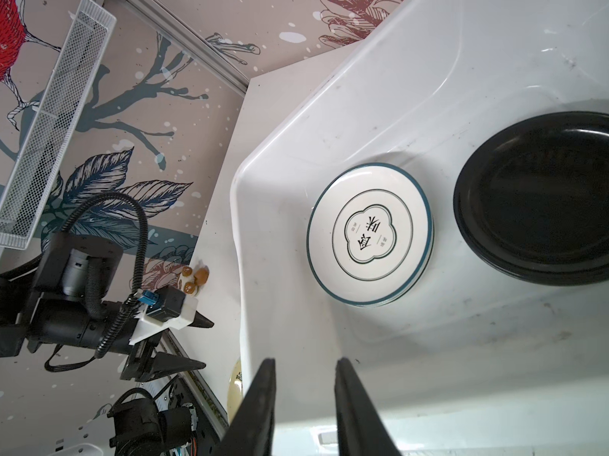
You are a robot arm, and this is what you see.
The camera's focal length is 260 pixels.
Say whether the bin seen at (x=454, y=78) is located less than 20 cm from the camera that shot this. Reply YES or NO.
NO.

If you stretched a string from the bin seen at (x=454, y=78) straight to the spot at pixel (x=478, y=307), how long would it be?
Estimated: 0.248 m.

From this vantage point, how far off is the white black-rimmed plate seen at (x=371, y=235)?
Its depth is about 0.342 m.

